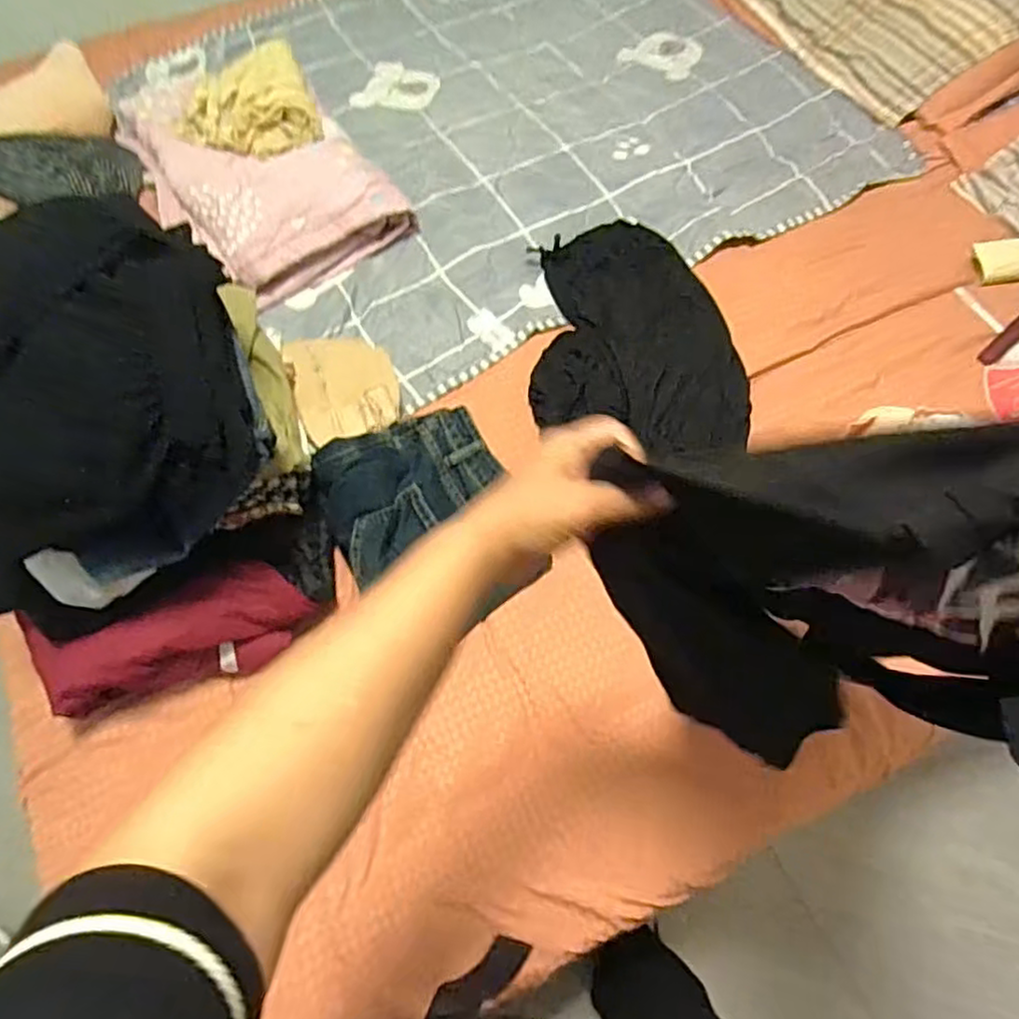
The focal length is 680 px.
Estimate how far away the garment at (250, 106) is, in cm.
108.1
